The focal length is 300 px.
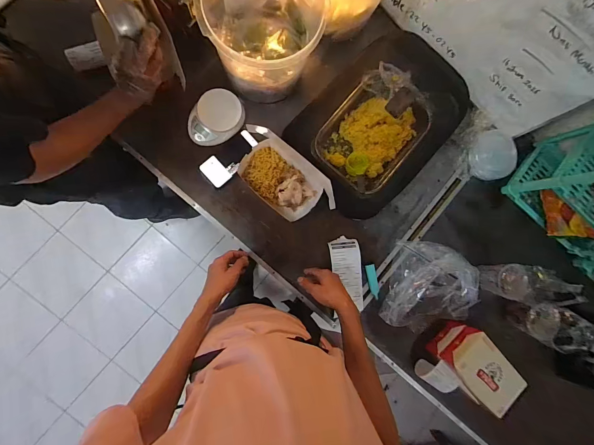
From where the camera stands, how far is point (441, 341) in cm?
79.8

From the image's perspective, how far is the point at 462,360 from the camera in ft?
2.359

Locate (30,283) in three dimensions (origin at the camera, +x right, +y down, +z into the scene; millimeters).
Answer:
(-1248, 286, 1423)

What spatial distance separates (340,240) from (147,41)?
604mm

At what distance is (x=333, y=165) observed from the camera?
2.552 feet

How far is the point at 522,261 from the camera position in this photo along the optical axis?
921 millimetres

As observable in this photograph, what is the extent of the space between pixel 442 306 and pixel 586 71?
24.23 inches

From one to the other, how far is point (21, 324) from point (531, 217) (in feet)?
6.857

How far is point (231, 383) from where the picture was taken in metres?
0.376

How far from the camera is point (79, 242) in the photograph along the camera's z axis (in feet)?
4.788

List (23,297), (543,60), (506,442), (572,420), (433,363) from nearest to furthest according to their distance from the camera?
(543,60) < (433,363) < (572,420) < (506,442) < (23,297)

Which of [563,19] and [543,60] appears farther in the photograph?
[543,60]

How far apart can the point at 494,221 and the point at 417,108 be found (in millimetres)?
414

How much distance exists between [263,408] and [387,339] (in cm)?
57.3

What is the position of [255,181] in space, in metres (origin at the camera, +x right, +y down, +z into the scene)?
(-0.104, -0.102, 0.763)

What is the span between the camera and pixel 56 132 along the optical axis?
51.0 cm

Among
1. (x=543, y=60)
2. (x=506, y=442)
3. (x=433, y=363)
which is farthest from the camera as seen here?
(x=506, y=442)

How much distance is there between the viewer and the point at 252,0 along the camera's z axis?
2.206ft

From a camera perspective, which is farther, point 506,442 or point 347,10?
point 506,442

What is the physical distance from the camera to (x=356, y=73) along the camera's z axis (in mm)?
862

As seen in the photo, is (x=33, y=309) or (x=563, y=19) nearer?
(x=563, y=19)

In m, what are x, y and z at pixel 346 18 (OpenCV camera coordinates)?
(0.119, -0.490, 0.728)

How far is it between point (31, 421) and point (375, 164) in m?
1.910
